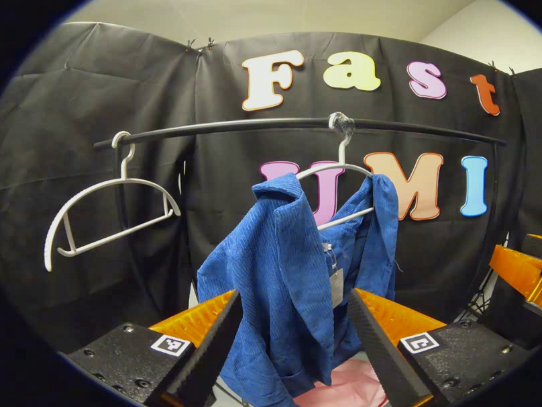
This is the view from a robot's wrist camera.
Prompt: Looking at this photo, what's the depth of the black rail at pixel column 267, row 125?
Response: It's roughly 28.2 cm from the lens.

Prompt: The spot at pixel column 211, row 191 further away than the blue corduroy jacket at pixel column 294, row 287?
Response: yes

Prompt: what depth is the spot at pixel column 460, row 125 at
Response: 56.1 cm or so.

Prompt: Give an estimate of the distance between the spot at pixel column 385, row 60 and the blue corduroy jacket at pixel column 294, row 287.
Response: It comes to 96.3 cm.

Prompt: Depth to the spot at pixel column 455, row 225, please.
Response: 61.2 cm.

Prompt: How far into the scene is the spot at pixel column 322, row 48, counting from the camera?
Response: It's about 65.8 cm away.

